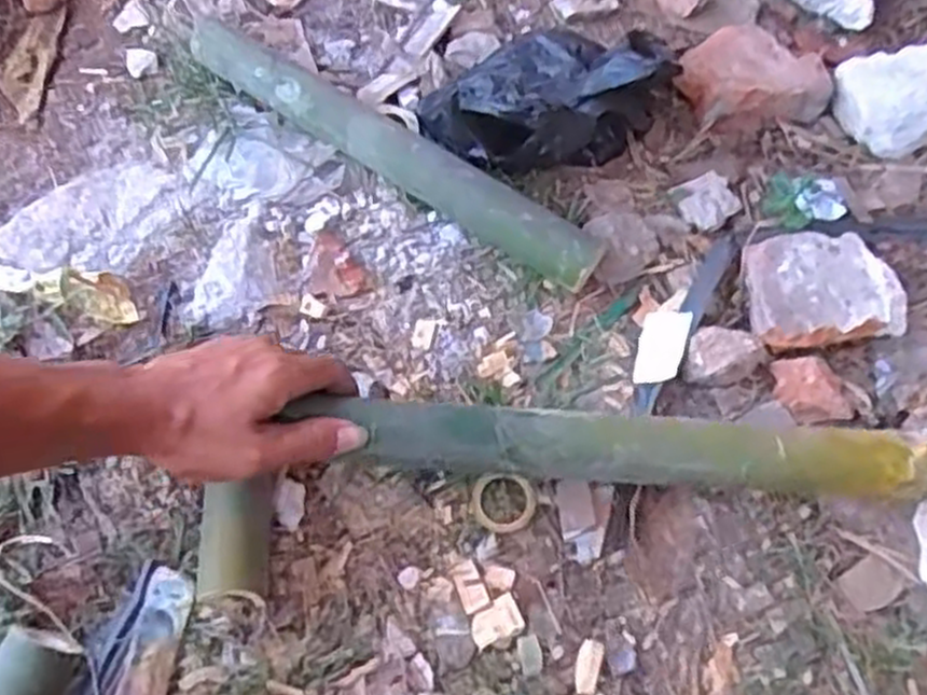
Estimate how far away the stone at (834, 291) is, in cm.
63.1
